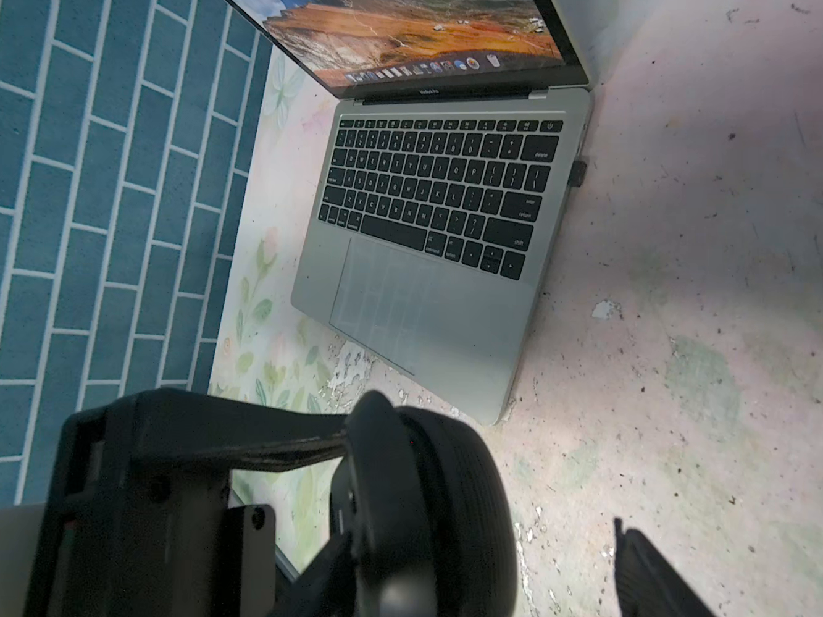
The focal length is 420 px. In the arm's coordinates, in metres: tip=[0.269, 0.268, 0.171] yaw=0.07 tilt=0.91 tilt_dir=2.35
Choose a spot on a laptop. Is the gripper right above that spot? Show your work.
Laptop: at (417, 18)
Spot straight below the gripper: (674, 463)
Offset right in the picture ≈ -0.111 m
Offset up in the picture ≈ 0.249 m
Picture right, in the arm's axes = (cos(yaw), sin(yaw)) = (cos(0.07), sin(0.07)) = (0.998, 0.070)
Picture up, in the arm's axes = (-sin(yaw), cos(yaw)) = (-0.070, 0.998)
Move = offset right × picture right + offset up × picture up = -0.111 × (0.998, 0.070) + 0.249 × (-0.070, 0.998) = (-0.128, 0.241) m
Goal = tip + move = (0.269, 0.268) + (-0.128, 0.241) = (0.141, 0.509) m
Length of the move = √((-0.128)² + 0.241²) = 0.273 m
Lined up (within 0.02 m)? 0.273 ≥ 0.02, so no
